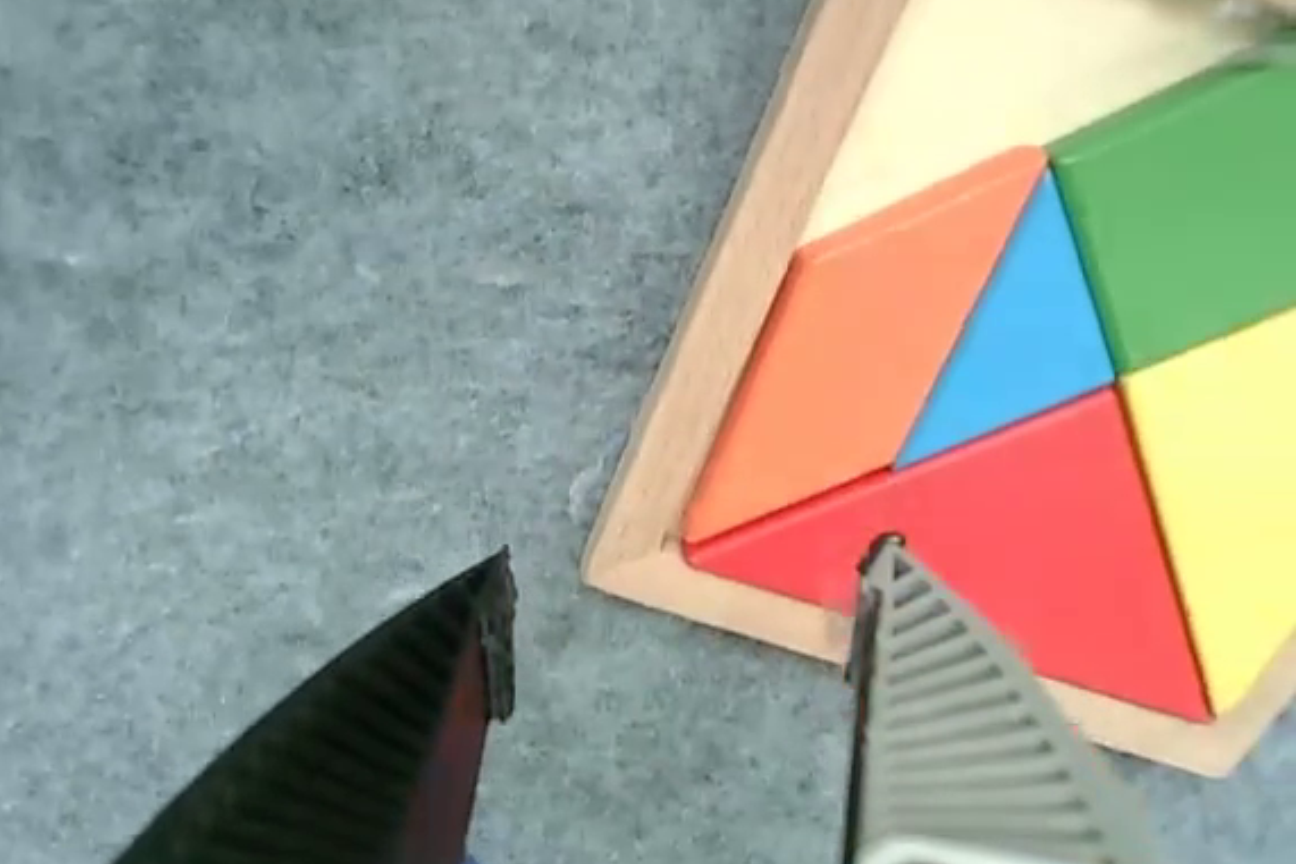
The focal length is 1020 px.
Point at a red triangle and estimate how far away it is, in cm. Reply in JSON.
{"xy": [1031, 515], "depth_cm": 15.9}
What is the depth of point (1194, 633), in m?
0.167
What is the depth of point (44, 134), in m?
0.147
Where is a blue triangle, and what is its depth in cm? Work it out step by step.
Pixel: (1031, 350)
Edge pixels: (970, 319), (1099, 385)
Apparent size = sqrt((1099 - 970)^2 + (385 - 319)^2) = 145 px
Actual size: about 2.2 cm
Distance from the camera = focal length * actual size / apparent size = 1020 * 2.2 / 145 = 15.5 cm
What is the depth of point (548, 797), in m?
0.195
